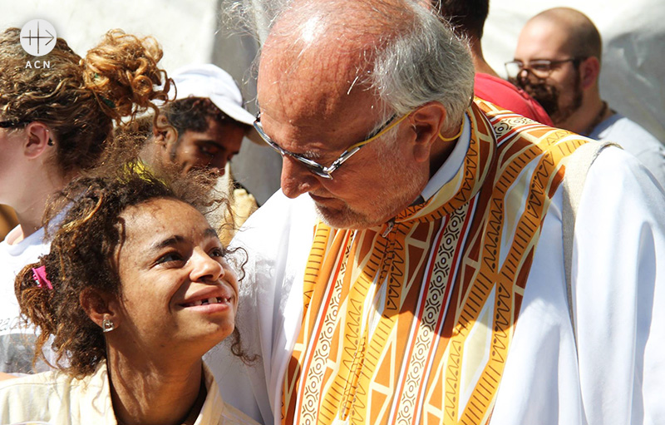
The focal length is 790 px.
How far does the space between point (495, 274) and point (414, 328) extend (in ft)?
0.93

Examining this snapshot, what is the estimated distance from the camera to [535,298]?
212 centimetres

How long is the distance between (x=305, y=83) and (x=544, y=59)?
2915 mm

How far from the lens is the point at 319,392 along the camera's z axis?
2375mm

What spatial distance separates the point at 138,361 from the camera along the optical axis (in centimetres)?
235

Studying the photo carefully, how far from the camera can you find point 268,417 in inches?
105

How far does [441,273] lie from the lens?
228 centimetres

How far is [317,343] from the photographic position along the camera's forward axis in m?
2.43

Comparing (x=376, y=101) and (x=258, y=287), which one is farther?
(x=258, y=287)

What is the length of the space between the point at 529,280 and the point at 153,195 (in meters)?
1.18

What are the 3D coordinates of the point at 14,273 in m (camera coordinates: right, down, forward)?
(-1.09, 0.21, 2.70)

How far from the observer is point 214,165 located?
3.91 m

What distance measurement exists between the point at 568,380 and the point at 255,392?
41.7 inches

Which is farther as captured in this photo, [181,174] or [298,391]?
[181,174]

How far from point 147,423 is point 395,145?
1100 millimetres

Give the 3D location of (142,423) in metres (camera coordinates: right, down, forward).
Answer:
(-0.57, 0.63, 2.35)

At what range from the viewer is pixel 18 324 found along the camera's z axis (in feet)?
8.38

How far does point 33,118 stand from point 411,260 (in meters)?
1.43

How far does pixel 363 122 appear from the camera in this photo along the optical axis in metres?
2.16

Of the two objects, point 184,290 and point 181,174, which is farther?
point 181,174

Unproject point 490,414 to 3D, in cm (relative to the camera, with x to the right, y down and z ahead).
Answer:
(42, 54, 210)
